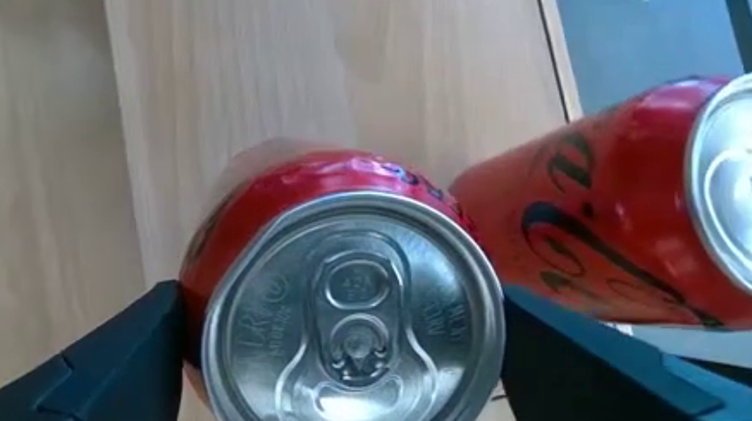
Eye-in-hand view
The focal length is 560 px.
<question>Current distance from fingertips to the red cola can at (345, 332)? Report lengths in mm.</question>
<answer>roughly 16mm</answer>
